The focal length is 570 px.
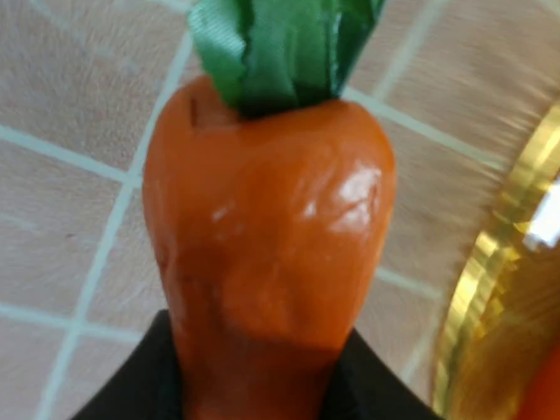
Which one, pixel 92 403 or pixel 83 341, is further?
pixel 83 341

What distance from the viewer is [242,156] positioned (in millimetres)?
72

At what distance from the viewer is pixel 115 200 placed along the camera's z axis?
0.129 meters

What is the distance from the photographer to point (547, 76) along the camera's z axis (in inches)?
6.13

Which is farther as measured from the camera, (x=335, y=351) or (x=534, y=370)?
(x=534, y=370)

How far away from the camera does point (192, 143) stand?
0.246 ft

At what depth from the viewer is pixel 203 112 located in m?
0.076

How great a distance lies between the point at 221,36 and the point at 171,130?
1.6 cm

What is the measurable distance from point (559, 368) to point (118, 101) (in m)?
0.156

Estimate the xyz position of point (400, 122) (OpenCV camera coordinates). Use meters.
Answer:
(0.030, -0.022, 0.146)

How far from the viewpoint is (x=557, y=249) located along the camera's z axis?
17.7cm

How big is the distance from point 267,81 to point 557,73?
0.115m

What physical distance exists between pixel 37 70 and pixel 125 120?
20mm

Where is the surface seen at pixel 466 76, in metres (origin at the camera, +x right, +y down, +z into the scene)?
(0.047, -0.034, 0.148)

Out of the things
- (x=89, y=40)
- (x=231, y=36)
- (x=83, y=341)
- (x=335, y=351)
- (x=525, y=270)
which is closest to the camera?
(x=231, y=36)

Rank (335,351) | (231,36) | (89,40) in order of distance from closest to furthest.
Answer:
(231,36) → (335,351) → (89,40)

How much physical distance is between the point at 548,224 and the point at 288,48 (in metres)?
0.131

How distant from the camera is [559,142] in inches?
6.45

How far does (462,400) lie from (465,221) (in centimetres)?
6.0

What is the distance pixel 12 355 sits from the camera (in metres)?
0.133

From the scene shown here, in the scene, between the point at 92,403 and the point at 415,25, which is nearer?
the point at 92,403

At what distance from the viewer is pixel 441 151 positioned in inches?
6.05

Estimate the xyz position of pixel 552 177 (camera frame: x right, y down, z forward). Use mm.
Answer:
(77, -9, 167)
